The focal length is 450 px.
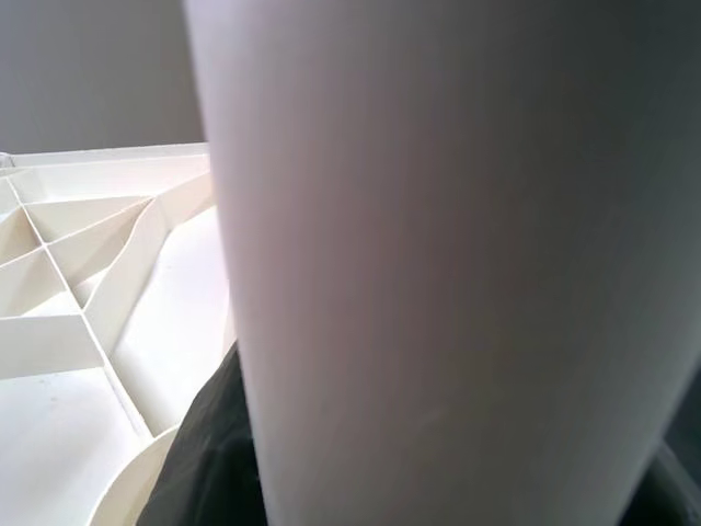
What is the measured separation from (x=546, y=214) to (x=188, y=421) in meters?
0.055

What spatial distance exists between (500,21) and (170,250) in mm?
312

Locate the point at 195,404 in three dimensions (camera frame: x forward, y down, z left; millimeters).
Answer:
(66, 22, 23)

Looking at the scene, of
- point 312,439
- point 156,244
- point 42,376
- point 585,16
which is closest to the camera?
point 585,16

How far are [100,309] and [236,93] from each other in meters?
0.236

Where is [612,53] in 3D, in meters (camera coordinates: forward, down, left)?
(0.039, -0.018, -0.024)

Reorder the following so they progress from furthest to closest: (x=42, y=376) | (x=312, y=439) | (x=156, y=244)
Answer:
(x=156, y=244) → (x=42, y=376) → (x=312, y=439)

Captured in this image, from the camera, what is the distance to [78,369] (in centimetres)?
21.4

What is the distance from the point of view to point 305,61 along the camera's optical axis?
43 mm

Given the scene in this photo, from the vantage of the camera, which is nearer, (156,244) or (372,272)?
(372,272)

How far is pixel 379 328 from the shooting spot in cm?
4.9

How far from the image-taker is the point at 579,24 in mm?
38

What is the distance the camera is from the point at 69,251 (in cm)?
28.9

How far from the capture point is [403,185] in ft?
0.142

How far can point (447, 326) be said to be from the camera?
4.7cm

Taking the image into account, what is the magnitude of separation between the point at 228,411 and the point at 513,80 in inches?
2.14

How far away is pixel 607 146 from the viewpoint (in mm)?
41

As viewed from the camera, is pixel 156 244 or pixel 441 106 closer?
pixel 441 106

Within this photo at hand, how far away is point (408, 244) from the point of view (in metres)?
0.045

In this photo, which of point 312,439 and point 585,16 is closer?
point 585,16

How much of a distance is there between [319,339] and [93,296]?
0.242m

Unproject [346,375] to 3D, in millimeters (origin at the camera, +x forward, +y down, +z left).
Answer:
(53, 14, 0)
